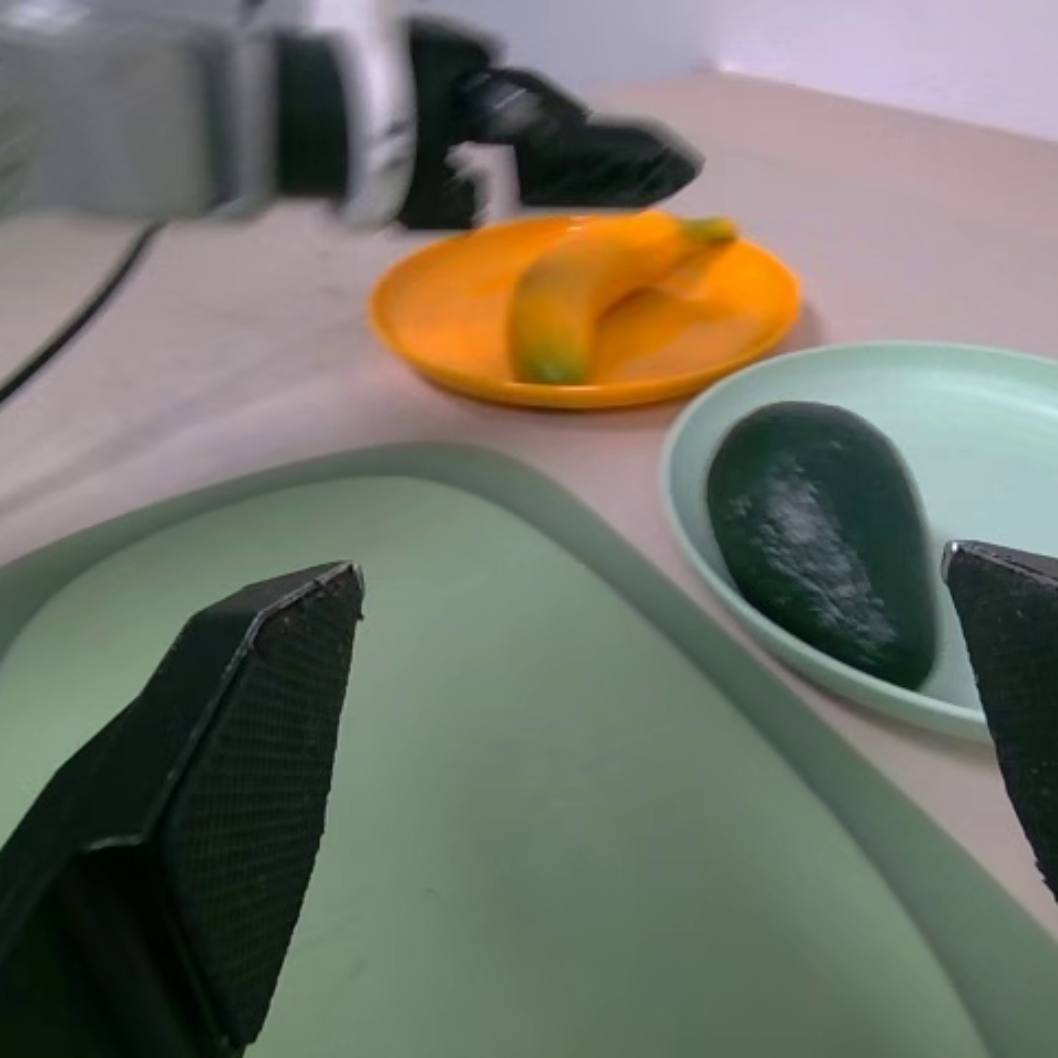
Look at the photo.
[request] Without touching the camera, which way should the avocado be moved sideways so that it's centred horizontally in the frame?
[A] left
[B] right
[reply] A
[request] Which direction, right or left, would a robot push the avocado to get it to the banana?
[A] right
[B] left
[reply] B
[request] Ignoring horizontal offset, is the avocado down or up from the banana in the frame?
[A] down
[B] up
[reply] A
[request] depth check: moving the avocado to the banana, does it go closer to the camera or farther from it?
[A] closer
[B] farther
[reply] B
[request] Is the avocado too wide to fit between the fingers when they open to 4 centimeters?
[A] No
[B] Yes
[reply] B
